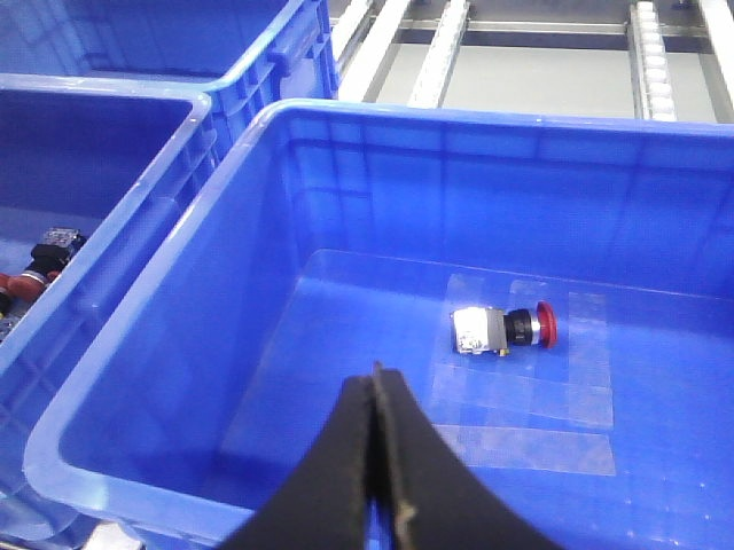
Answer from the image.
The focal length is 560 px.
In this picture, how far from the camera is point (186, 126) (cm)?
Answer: 43.8cm.
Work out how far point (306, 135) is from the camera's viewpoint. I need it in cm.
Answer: I'd say 46.2cm.
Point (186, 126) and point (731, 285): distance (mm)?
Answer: Around 453mm, point to point.
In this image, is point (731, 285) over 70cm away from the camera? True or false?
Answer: false
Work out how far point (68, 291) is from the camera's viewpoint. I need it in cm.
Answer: Somewhere near 32.8cm.
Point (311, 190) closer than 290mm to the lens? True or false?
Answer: false
